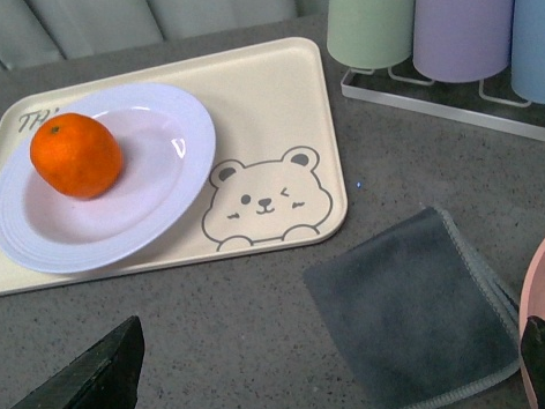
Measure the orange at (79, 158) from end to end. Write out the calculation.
Real size ≈ 7.9 cm
Edges: (44, 123), (108, 187)
Apparent size = √((108 - 44)² + (187 - 123)²) = 91 px
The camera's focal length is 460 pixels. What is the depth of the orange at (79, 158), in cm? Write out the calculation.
Distance from the camera = focal length · real size / apparent size = 460 · 7.9 / 91 = 39.9 cm
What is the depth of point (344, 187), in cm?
39.3
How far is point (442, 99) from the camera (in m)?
0.425
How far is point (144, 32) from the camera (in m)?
0.585
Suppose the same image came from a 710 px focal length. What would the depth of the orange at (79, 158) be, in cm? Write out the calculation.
Distance from the camera = focal length · real size / apparent size = 710 · 7.9 / 91 = 61.6 cm
